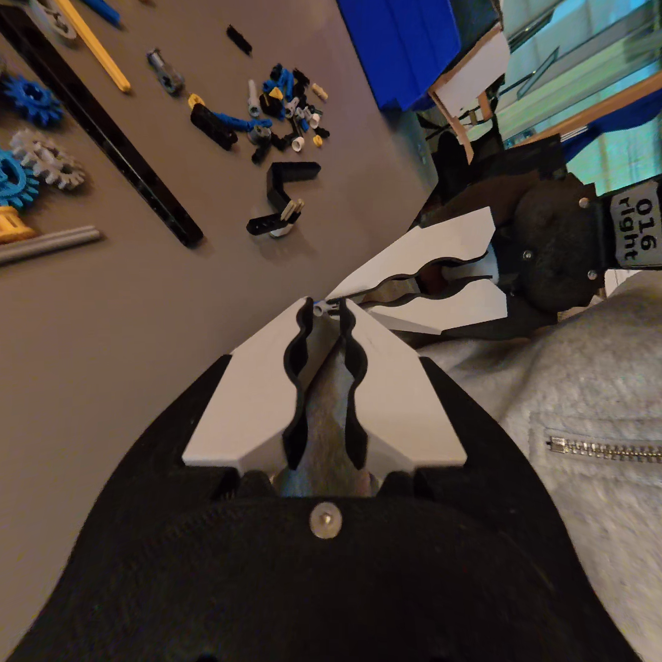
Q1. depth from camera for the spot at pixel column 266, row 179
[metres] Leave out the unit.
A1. 0.177

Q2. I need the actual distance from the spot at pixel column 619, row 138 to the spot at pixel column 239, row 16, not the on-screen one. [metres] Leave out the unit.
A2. 6.307

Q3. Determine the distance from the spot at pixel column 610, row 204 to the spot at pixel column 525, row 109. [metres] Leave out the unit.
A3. 6.916

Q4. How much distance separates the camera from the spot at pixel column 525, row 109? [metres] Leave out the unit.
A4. 4.887

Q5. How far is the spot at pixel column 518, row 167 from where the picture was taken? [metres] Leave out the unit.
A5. 1.956

